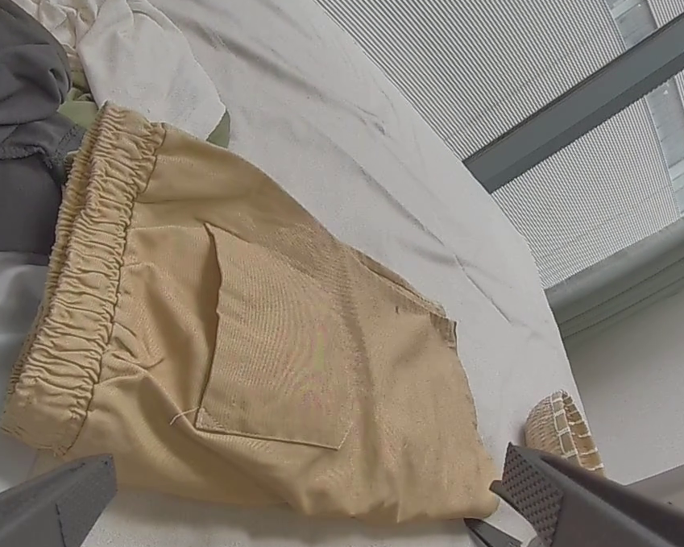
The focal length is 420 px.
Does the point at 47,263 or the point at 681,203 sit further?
the point at 681,203

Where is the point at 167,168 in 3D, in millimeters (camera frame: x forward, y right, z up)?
(198, -89, 53)

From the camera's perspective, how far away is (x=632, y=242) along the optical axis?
1669mm

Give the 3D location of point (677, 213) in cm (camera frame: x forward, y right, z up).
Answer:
(153.6, 146.6, 23.8)

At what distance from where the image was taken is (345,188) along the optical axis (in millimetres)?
501

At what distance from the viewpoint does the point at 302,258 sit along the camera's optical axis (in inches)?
12.10

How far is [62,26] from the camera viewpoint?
0.705 ft

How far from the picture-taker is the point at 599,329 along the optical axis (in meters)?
1.91

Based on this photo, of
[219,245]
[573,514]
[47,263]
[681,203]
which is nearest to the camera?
[573,514]

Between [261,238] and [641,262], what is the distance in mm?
1880

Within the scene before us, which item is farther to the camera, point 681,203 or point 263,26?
point 681,203

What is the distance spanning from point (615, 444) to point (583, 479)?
7.163ft

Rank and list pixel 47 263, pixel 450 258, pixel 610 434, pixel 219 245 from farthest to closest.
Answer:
pixel 610 434
pixel 450 258
pixel 219 245
pixel 47 263

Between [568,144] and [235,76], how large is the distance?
4.213 ft

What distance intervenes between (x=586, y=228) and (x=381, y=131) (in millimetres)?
1293

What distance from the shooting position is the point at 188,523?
19.2 cm

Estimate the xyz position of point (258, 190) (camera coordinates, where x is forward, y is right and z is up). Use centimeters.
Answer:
(26.2, -5.4, 5.4)

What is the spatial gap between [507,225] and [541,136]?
33.5cm

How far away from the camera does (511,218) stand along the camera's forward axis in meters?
1.58

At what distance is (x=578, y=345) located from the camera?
195.5 cm

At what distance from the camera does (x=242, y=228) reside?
25.7 centimetres

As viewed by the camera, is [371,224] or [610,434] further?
[610,434]

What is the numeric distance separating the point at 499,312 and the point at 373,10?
92.6cm
